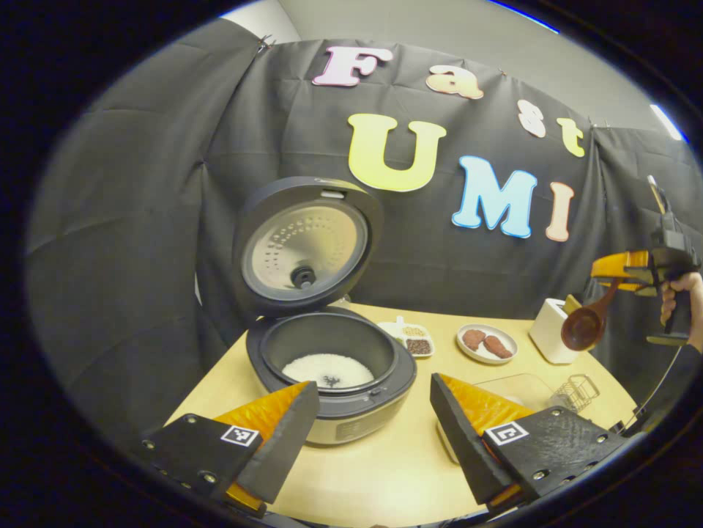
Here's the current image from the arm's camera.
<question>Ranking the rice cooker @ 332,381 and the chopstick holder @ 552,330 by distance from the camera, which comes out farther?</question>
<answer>The chopstick holder.</answer>
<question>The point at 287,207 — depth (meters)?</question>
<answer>Around 0.295 m.</answer>
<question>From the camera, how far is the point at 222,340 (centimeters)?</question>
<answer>Around 99.9 cm.</answer>
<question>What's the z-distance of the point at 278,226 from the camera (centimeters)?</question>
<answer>Around 32.3 cm.</answer>
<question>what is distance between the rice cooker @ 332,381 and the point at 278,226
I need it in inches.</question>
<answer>Around 12.5 in.</answer>
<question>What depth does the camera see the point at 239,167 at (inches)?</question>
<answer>Around 31.3 in.</answer>
